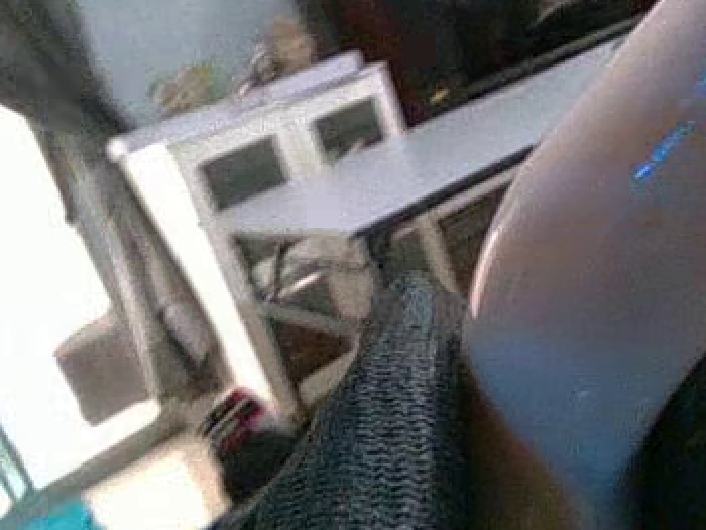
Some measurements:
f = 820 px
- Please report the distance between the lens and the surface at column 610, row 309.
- 64 mm
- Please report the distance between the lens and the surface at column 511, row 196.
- 76 mm
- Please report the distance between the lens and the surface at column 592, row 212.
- 63 mm
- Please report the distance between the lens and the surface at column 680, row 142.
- 59 mm
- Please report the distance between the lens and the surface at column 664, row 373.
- 65 mm
